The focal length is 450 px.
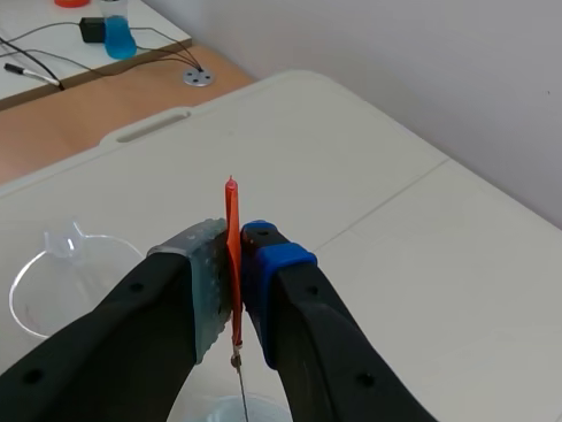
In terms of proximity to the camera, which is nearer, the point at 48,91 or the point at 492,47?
the point at 492,47

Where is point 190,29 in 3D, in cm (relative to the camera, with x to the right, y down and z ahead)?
(-22.8, -45.5, 114.0)

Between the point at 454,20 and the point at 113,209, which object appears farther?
the point at 454,20

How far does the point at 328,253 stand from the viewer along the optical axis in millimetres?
469

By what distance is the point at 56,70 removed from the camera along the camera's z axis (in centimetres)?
98.4

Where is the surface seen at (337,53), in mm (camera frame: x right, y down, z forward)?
(100, -280, 811)

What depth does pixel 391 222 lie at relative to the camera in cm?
50.5

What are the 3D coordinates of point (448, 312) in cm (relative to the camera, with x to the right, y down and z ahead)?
(16.4, 9.9, 43.5)

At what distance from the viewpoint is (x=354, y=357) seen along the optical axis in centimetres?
7.0

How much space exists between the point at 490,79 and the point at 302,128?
0.270 m

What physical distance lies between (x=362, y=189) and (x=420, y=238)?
90 millimetres

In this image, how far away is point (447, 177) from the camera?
0.561 meters

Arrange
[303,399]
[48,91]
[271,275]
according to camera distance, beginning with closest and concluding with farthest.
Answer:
1. [303,399]
2. [271,275]
3. [48,91]

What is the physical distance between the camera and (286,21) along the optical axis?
2.856 feet

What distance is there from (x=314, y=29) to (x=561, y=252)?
22.03 inches

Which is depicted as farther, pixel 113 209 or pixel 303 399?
pixel 113 209

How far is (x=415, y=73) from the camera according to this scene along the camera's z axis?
707 millimetres

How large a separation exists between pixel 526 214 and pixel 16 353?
1.804ft

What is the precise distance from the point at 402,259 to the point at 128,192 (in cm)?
30.6

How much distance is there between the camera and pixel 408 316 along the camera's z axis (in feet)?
1.405

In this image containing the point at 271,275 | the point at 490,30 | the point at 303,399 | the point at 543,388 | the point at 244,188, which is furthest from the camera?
the point at 490,30

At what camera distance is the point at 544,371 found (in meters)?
0.402

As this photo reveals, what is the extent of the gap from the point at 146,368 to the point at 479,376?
0.389 m
